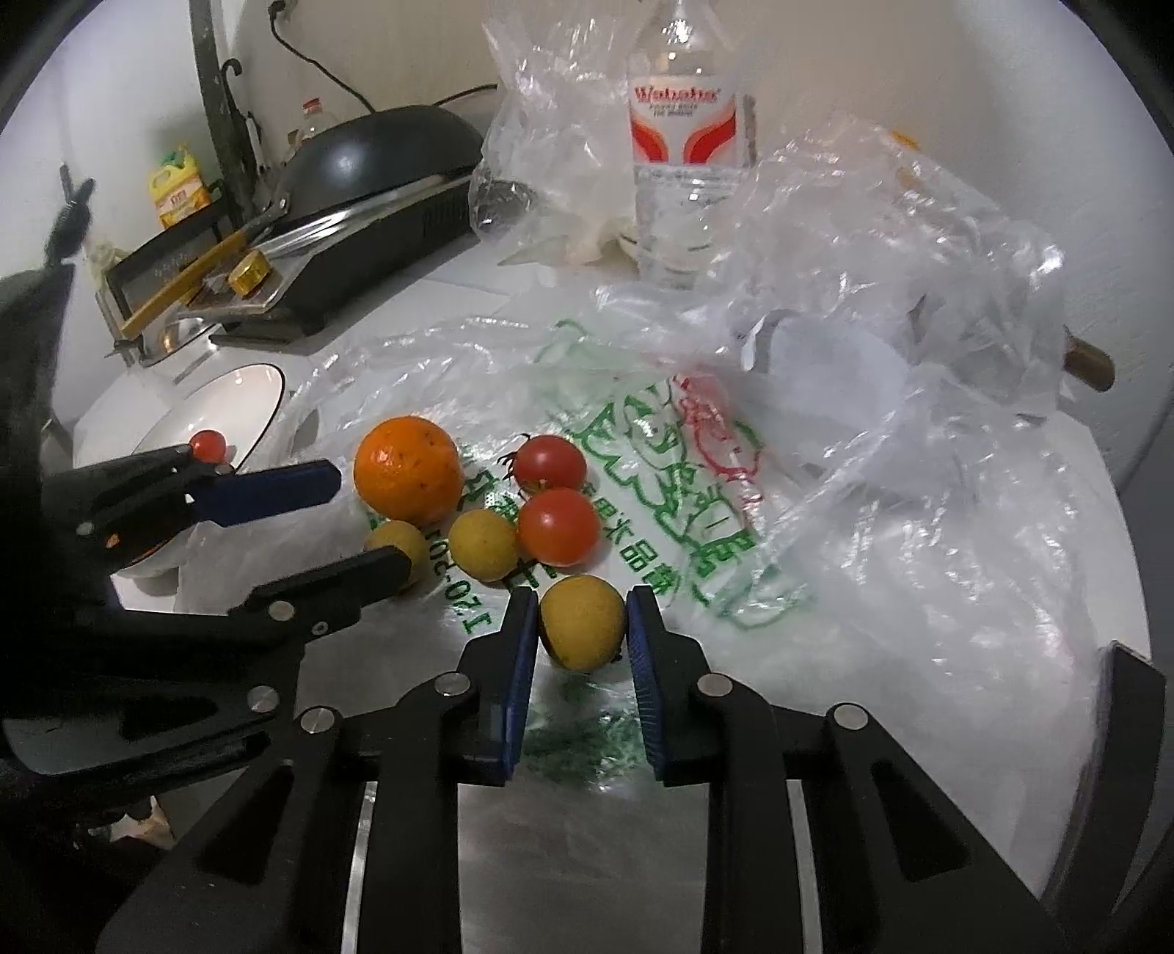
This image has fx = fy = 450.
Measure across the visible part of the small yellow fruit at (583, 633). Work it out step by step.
Real size: about 2.6 cm
Endpoints: (579, 576), (587, 673)
Apparent size = sqrt((587 - 579)^2 + (673 - 576)^2) = 97 px
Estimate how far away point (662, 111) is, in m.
0.15
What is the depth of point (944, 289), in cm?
10.1
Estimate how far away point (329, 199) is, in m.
0.35
